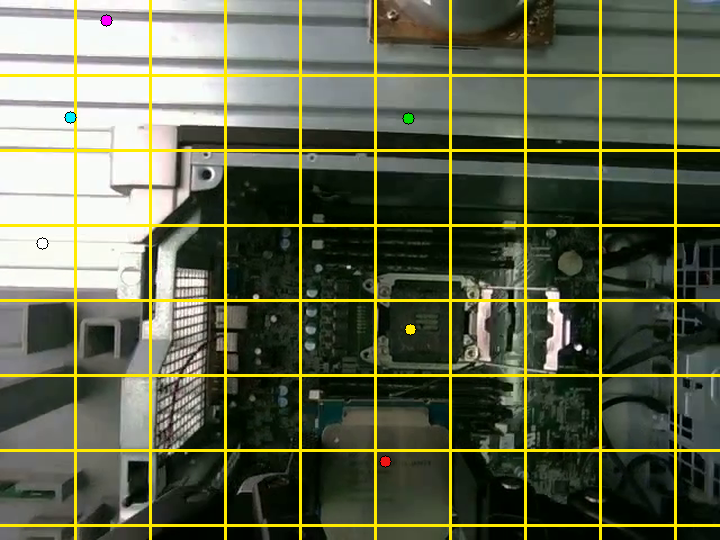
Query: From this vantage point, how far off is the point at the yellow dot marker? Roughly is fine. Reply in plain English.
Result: Depth: 14 inches.
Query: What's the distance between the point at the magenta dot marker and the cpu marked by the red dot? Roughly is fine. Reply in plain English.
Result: The distance is about 17 inches.
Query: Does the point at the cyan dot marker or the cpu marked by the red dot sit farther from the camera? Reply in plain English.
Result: The point at the cyan dot marker sits farther back.
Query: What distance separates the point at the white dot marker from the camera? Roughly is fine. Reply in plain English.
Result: It's 15 inches away.
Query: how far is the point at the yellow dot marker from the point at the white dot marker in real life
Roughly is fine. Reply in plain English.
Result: I'd say 12 inches.
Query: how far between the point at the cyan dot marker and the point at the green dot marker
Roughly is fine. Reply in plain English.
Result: It comes to 11 inches.
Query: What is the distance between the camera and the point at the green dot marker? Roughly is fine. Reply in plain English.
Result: I'd estimate 15 inches.
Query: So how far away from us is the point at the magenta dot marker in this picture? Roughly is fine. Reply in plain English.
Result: The point at the magenta dot marker sits about 15 inches away.
